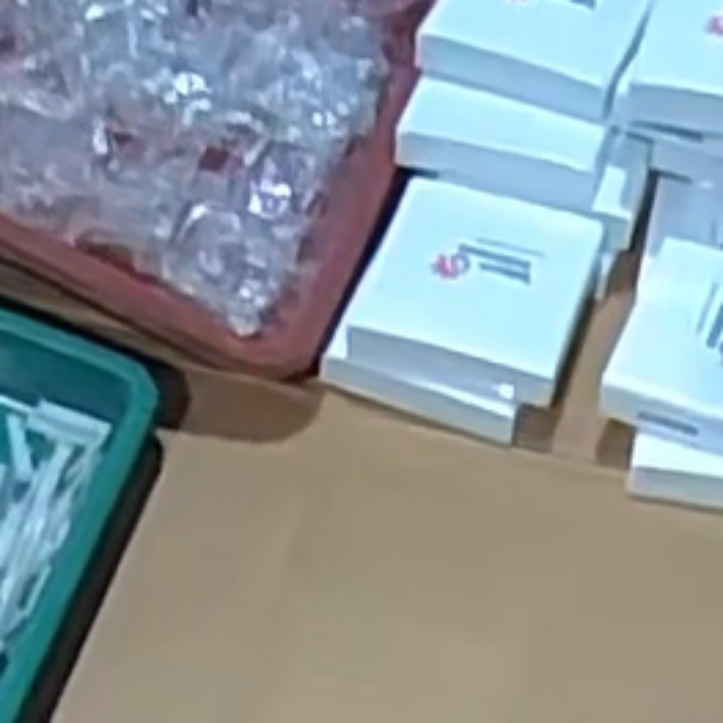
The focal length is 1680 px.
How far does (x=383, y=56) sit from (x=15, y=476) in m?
0.270

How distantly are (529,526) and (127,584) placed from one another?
0.157 meters

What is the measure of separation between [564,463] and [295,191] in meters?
0.174

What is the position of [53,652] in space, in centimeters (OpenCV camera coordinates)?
(-11.2, 10.6, 60.7)

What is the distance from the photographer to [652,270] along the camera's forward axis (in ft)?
2.276

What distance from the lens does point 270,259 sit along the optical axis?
0.721m

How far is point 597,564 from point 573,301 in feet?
0.363

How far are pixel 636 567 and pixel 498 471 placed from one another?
0.070 m

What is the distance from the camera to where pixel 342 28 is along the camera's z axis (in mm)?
769

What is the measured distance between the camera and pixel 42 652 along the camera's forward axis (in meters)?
0.606

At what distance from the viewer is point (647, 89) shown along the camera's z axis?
26.25 inches

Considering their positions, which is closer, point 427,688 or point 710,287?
point 427,688

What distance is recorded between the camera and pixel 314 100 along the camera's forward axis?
0.750 m

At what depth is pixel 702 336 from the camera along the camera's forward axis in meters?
0.662

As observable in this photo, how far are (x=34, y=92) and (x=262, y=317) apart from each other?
0.433 feet

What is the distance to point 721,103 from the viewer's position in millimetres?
658

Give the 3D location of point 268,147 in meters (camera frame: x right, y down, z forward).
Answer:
(-0.041, -0.094, 0.743)

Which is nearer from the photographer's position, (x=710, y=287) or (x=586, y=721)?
(x=586, y=721)

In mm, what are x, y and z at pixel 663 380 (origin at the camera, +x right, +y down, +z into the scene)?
(117, 8, 648)

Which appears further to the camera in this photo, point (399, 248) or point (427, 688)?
point (399, 248)

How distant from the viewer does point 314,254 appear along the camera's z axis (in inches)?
28.75
